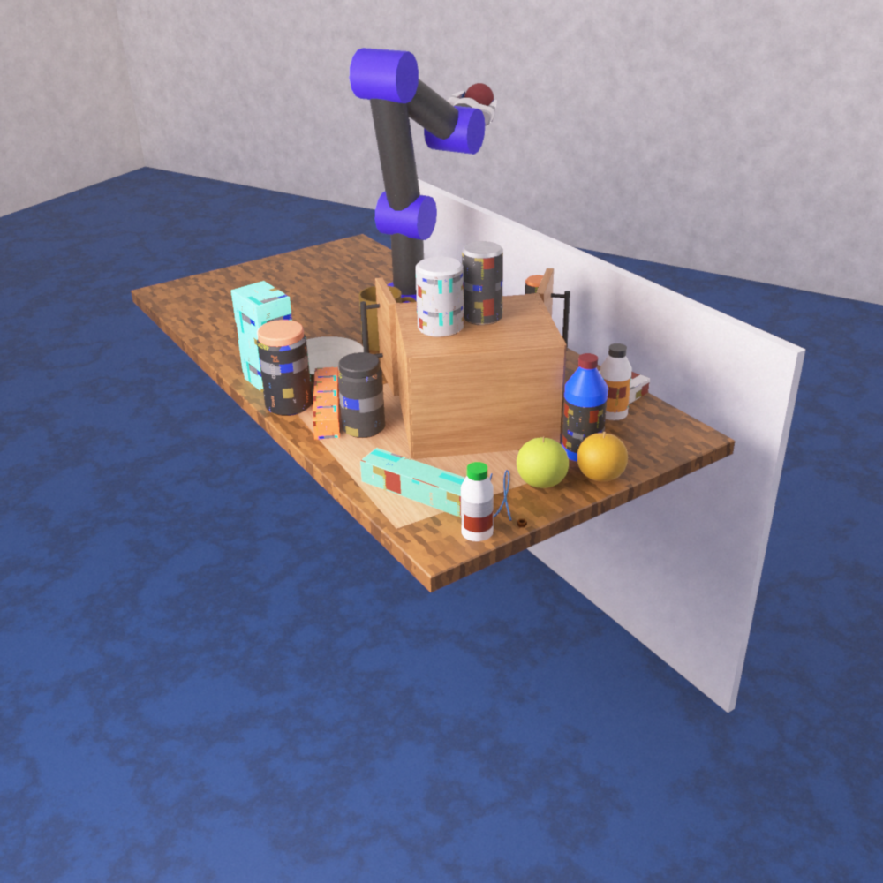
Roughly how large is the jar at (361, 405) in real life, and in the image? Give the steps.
Actual size ≈ 14.1 cm
Opposite edges: (358, 352), (364, 437)
Apparent size = √((364 − 358)² + (437 − 352)²) = 85 px
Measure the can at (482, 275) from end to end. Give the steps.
Actual size ≈ 13.3 cm
Opposite edges: (482, 241), (482, 325)
Apparent size = 325 − 241 = 84 px
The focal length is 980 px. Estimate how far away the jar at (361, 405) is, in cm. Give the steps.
Distance from the camera = focal length × actual size ÷ apparent size = 980 × 14.1 ÷ 85 = 162.6 cm
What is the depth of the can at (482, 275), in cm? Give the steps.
Distance from the camera = focal length × actual size ÷ apparent size = 980 × 13.3 ÷ 84 = 155.2 cm
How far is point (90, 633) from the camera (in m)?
2.281
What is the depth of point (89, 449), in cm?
297.3
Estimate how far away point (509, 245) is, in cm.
216.4
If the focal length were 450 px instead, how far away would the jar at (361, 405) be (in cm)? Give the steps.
Distance from the camera = focal length × actual size ÷ apparent size = 450 × 14.1 ÷ 85 = 74.6 cm
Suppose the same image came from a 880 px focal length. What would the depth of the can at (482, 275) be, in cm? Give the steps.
Distance from the camera = focal length × actual size ÷ apparent size = 880 × 13.3 ÷ 84 = 139.3 cm
